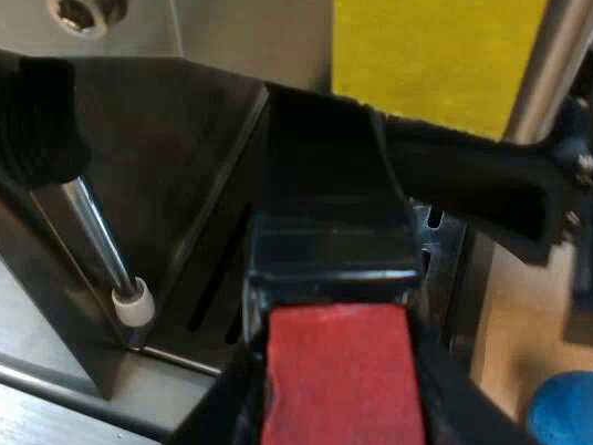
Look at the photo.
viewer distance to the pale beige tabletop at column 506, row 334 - 12.8 inches.
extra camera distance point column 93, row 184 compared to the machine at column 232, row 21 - 4.0 inches.
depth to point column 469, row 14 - 3.3 inches.
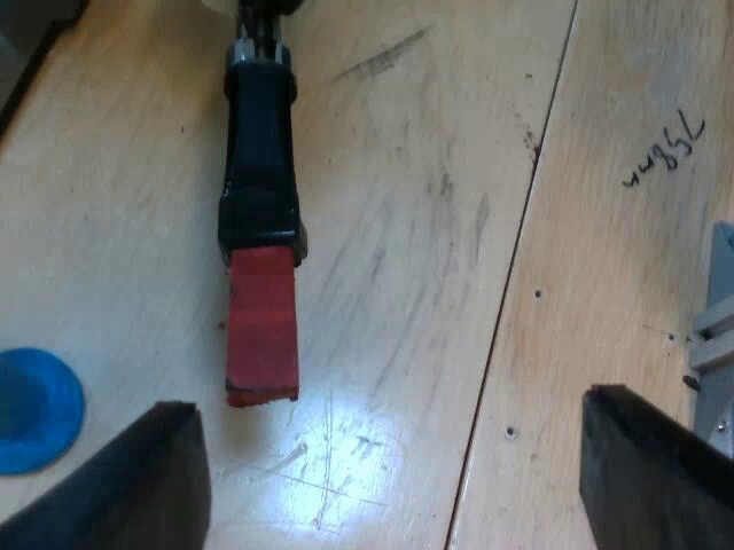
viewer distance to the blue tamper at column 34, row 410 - 10.6 inches.
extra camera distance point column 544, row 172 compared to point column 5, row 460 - 3.8 inches.
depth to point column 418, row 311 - 13.1 inches.
